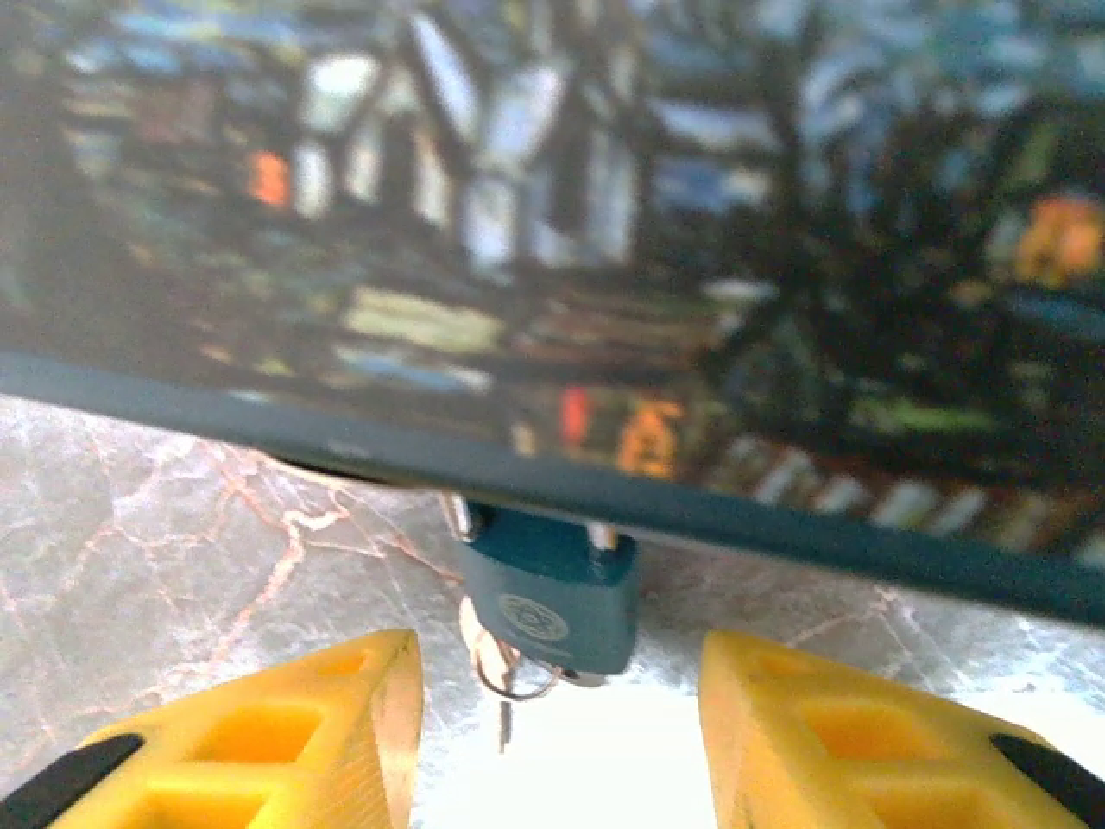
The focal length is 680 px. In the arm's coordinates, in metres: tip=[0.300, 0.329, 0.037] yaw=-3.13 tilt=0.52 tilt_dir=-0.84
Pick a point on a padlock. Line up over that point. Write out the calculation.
Padlock: pixel (549, 601)
Going straight down, the gripper lands at: (562, 662)
Error right in the picture ≈ 0.002 m
Error up in the picture ≈ 0.012 m
Picture right, in the arm's axes = (cos(yaw), sin(yaw)) = (cos(-3.13), sin(-3.13)) = (-1.000, -0.012)
Picture up, in the arm's axes = (-sin(yaw), cos(yaw)) = (0.012, -1.000)
Move = error right * picture right + error up * picture up = 0.002 * (-1.000, -0.012) + 0.012 * (0.012, -1.000) = (-0.002, -0.012) m
Target = tip + move = (0.300, 0.329) + (-0.002, -0.012) = (0.298, 0.317) m
Distance to move = sqrt((-0.002)^2 + (-0.012)^2) = 0.012 m
Lined up already (within 0.02 m)? 0.012 < 0.02, so yes
